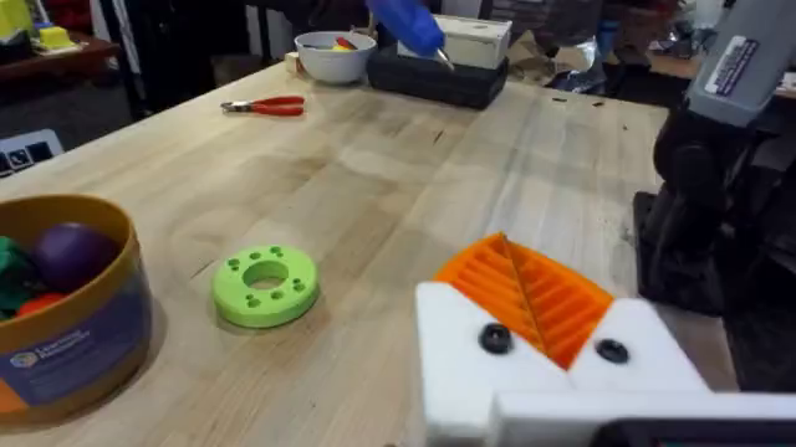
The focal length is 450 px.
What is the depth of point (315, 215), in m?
0.499
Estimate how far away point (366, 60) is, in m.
0.844
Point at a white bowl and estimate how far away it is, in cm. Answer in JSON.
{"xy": [332, 55], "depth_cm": 80.5}
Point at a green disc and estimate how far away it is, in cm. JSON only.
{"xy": [265, 284], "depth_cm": 40.1}
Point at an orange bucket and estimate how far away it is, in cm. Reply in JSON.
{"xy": [69, 316], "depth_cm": 25.3}
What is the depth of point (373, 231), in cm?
48.0
